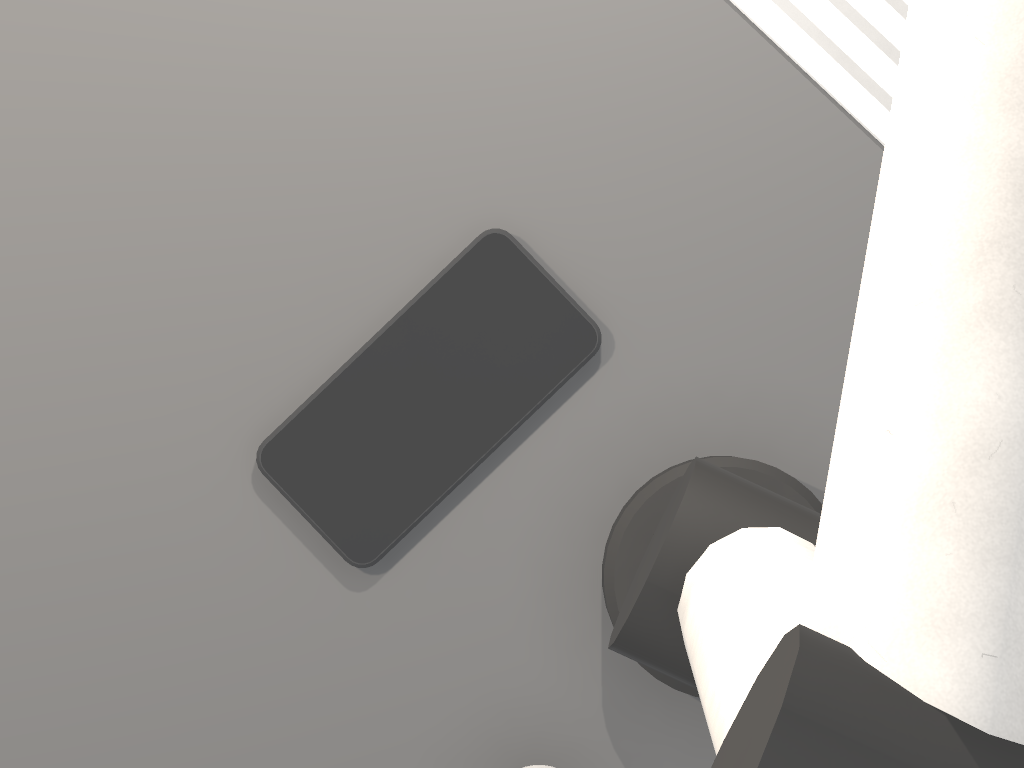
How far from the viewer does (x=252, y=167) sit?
1309 millimetres

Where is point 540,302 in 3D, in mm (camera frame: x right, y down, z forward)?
(12, -34, 1301)

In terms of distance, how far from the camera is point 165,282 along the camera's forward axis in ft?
4.293

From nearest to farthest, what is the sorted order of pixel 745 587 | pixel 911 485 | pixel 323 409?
pixel 911 485
pixel 745 587
pixel 323 409

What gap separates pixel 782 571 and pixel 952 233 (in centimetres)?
31.1

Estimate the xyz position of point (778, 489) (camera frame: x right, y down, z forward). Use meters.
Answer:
(0.108, 0.043, 1.274)

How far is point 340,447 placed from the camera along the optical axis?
1.300 m

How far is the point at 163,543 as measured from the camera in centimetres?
130.7

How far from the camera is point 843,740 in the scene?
580 mm

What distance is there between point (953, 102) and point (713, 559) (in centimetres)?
40.5

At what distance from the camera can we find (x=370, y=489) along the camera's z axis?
4.264 ft

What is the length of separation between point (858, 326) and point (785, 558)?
1.096 ft

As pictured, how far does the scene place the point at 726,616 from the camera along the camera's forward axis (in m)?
0.907

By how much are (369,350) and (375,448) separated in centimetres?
4.0

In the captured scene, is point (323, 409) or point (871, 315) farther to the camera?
point (323, 409)

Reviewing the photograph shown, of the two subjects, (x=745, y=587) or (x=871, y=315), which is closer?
(x=871, y=315)

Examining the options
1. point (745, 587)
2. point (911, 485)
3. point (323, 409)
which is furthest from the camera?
point (323, 409)

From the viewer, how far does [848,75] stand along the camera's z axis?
81.20 inches

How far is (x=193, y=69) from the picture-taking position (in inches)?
51.56

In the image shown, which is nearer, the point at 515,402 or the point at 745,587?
the point at 745,587

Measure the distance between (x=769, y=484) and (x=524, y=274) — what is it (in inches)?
5.26

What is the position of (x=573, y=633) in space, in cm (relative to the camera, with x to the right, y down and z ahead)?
(2.5, 10.3, 130.8)

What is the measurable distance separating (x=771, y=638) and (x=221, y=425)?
535 mm
